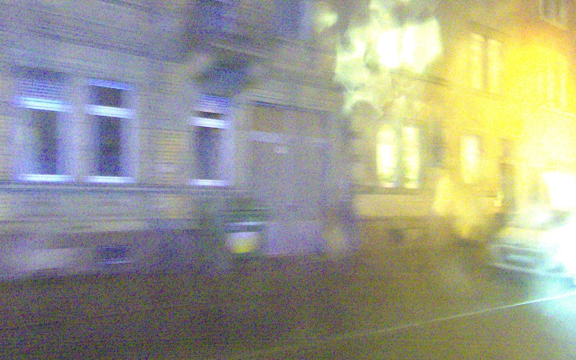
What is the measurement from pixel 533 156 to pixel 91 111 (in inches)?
646

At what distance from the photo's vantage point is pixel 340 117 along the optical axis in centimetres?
1155

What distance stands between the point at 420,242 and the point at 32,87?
10.9 m

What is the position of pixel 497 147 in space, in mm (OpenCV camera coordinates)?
(7893, -1173, 16666)

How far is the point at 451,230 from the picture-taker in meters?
14.2

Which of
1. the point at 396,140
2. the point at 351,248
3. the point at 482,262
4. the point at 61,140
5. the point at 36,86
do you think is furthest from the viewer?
the point at 396,140

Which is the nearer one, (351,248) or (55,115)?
(55,115)

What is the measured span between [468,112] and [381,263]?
7647 millimetres

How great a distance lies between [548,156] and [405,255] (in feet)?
35.7

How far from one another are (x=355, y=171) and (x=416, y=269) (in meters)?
3.46

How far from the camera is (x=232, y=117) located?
977cm

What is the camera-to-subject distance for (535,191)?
58.4 ft

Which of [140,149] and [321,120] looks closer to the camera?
[140,149]

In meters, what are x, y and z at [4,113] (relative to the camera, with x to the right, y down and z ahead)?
(-5.01, -1.13, 7.05)

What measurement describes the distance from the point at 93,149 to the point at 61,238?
202 centimetres

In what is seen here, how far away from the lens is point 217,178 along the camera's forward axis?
972 cm

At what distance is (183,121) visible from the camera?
9.01 m

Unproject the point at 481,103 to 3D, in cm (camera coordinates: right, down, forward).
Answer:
(679, -260, 1556)

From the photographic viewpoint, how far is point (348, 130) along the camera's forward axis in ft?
38.2

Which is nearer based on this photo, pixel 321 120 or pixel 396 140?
pixel 321 120

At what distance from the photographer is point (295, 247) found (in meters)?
11.0

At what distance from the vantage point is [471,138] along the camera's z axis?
1567cm

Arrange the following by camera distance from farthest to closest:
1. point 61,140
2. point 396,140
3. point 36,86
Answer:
1. point 396,140
2. point 61,140
3. point 36,86
